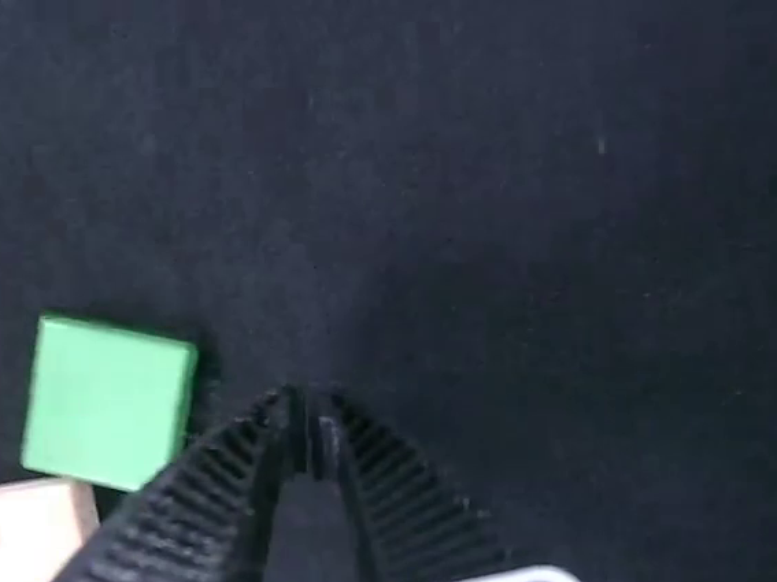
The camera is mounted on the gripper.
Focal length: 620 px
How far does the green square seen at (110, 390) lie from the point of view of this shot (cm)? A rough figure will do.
That's 14 cm.
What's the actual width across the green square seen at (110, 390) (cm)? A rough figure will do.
About 4 cm.
